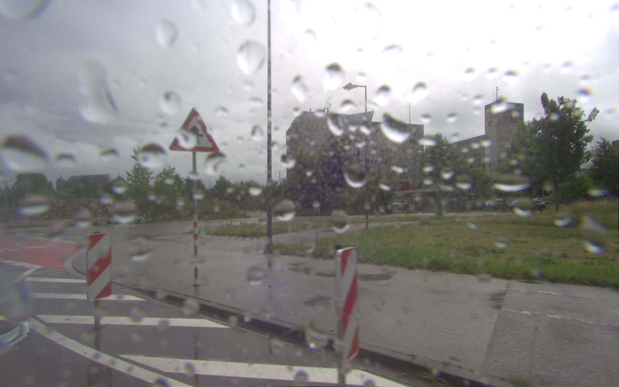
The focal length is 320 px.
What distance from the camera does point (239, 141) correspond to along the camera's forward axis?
5.68m

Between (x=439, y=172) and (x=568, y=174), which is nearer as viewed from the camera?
(x=568, y=174)

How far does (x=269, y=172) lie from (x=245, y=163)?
3.42m

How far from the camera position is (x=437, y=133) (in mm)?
28652

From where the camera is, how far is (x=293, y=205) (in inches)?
1539

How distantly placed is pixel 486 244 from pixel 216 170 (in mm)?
8606

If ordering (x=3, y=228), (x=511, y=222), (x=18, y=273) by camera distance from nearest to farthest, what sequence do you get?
(x=18, y=273) → (x=511, y=222) → (x=3, y=228)

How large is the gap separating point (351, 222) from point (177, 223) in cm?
1405

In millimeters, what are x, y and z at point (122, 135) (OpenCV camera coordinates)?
(-2892, -938, 4870)

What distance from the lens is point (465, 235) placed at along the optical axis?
12.9m

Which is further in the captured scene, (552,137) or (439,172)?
(439,172)

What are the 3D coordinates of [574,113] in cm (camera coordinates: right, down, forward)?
(1351, -422, 1618)

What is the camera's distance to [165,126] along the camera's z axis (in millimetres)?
5393

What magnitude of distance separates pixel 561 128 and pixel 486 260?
13.6 m

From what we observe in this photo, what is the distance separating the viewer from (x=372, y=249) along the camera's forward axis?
869cm

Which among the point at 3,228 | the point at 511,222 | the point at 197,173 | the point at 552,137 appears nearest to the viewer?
the point at 197,173

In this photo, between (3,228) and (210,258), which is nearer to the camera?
(210,258)

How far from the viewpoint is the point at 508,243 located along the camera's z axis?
10.5 m

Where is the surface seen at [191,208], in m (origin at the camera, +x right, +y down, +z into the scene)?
(-12.01, 0.93, 32.11)

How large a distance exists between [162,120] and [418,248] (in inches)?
282

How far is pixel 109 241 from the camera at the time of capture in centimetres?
387

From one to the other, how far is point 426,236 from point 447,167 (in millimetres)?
16396

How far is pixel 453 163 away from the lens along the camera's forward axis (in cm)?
2668
